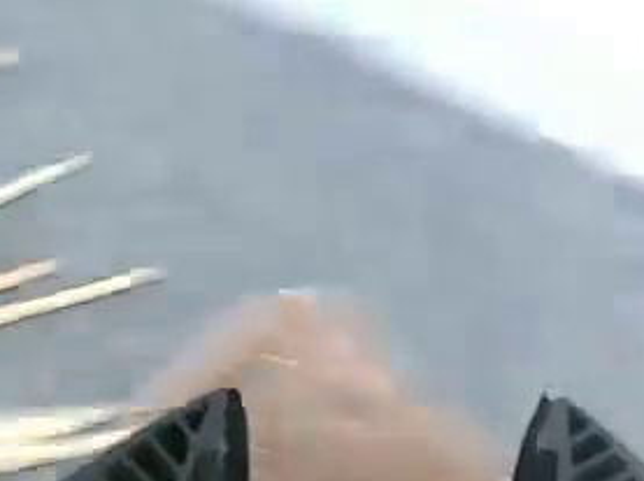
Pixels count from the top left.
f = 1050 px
depth separation the spot at pixel [333, 247] to the spot at pixel [596, 22]	8.9 cm
depth separation the spot at pixel [268, 300] to the spot at pixel [396, 156]	8.0 cm
depth separation the spot at pixel [24, 252] to the spot at pixel [545, 108]	20.1 cm
depth reading for the spot at pixel [547, 228]	56.6 cm
direct distance the spot at pixel [547, 228]–the spot at pixel [268, 300]	18.5 cm
real distance the spot at pixel [24, 252] to the spot at pixel [396, 156]	20.4 cm
